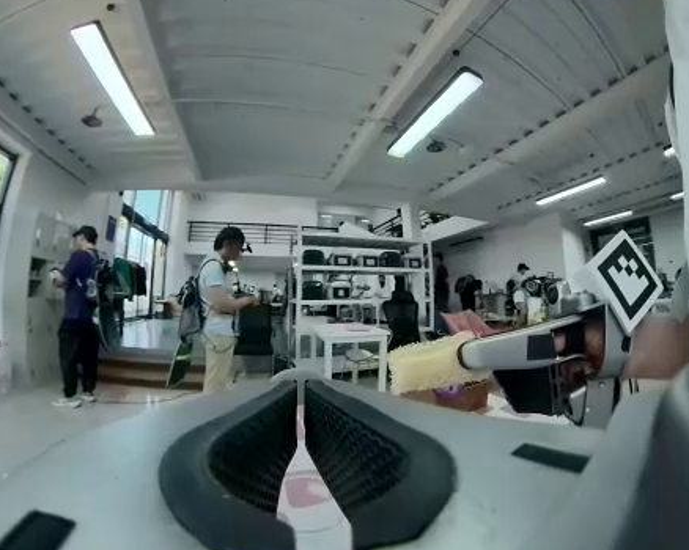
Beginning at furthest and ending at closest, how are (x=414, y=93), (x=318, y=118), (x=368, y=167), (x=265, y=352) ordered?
(x=368, y=167) > (x=265, y=352) > (x=318, y=118) > (x=414, y=93)

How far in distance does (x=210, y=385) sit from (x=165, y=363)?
123.7 cm

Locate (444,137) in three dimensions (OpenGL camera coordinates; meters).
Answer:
(1.258, 1.633, -2.600)

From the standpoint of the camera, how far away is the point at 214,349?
155.6cm

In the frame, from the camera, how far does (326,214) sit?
513.5 cm

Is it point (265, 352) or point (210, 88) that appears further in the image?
point (265, 352)

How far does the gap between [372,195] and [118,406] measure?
14.180ft

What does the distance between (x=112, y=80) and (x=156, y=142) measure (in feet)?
4.670

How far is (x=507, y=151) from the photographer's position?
271.1 cm

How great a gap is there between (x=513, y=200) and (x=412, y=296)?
3364mm

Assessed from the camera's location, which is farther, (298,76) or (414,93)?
(414,93)

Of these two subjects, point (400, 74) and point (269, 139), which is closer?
point (400, 74)

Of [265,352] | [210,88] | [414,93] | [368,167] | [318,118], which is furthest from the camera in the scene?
[368,167]

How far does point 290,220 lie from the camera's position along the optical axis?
4788 millimetres

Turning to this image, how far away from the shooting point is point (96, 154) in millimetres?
1903

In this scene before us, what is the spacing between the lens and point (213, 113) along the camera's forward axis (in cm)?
187.9

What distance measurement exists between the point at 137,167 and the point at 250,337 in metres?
2.973

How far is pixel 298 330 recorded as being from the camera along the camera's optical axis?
266.2cm

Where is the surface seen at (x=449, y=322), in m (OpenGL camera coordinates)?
(1.235, -0.561, -2.748)

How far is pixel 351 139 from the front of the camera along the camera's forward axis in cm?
262.1

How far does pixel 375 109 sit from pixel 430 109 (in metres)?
0.642

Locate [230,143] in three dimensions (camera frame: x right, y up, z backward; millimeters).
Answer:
(-1336, 1611, -2421)

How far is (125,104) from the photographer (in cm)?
109.3
